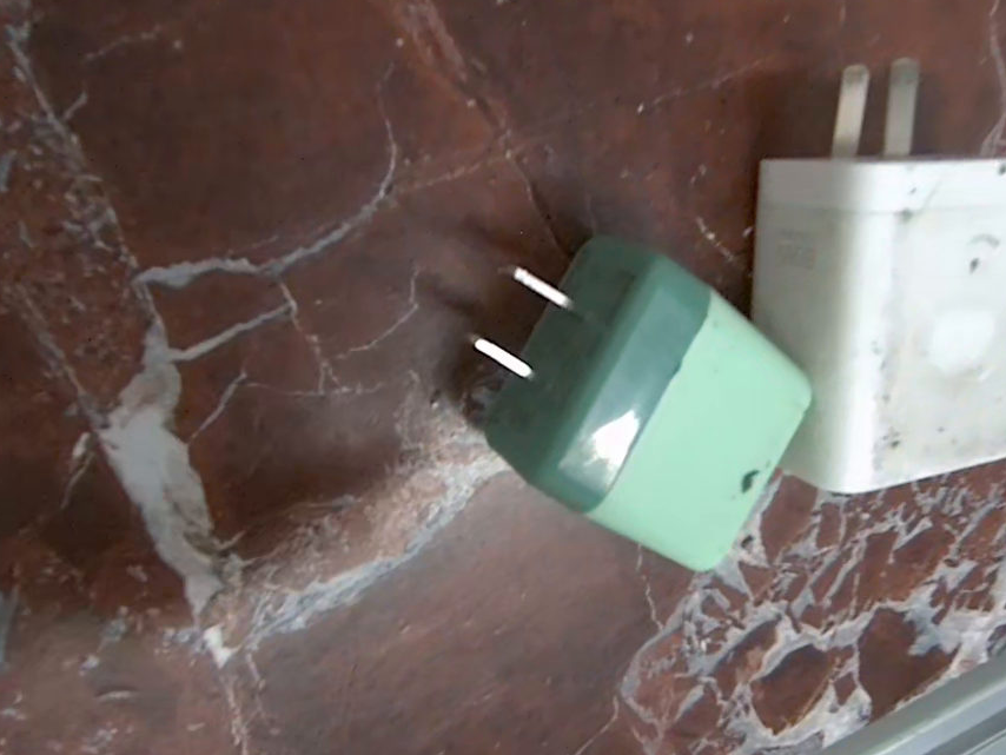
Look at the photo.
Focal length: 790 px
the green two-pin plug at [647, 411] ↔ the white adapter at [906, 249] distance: 5.4 centimetres
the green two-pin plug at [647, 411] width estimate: 4.9 centimetres
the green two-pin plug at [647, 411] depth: 12.8 centimetres
